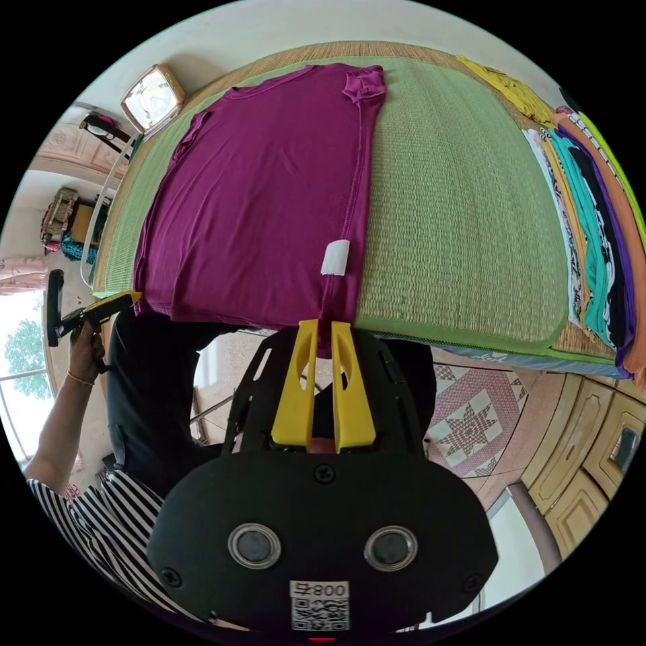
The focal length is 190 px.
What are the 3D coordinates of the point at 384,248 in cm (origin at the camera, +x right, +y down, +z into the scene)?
(6.1, -8.3, 18.2)

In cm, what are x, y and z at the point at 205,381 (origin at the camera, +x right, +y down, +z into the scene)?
(-79.7, 34.6, 107.3)

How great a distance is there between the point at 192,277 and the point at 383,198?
0.275m

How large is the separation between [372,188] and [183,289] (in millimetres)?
291

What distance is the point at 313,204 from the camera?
0.641 ft

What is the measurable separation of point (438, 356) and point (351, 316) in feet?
2.211

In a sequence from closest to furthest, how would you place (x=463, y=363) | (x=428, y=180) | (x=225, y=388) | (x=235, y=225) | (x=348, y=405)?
1. (x=348, y=405)
2. (x=428, y=180)
3. (x=235, y=225)
4. (x=463, y=363)
5. (x=225, y=388)

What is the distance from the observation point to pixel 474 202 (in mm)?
155

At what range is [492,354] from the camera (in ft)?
0.576

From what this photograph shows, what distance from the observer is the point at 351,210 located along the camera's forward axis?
0.181 meters

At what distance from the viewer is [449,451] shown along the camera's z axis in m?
0.691

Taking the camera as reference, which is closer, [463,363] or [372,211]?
[372,211]

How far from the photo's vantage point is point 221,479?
0.040 metres

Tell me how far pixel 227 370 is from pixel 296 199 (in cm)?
105.2

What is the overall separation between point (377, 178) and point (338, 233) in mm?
91

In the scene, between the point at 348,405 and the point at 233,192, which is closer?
the point at 348,405

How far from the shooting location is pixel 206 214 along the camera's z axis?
0.768ft

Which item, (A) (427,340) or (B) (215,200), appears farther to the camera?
(B) (215,200)

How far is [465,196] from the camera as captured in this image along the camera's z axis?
0.510 ft

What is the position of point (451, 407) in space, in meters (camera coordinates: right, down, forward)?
(0.553, 0.347, 0.683)

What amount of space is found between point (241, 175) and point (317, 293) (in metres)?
0.238

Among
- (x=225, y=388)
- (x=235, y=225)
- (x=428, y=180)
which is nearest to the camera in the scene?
(x=428, y=180)

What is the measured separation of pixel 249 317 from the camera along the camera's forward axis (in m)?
0.214
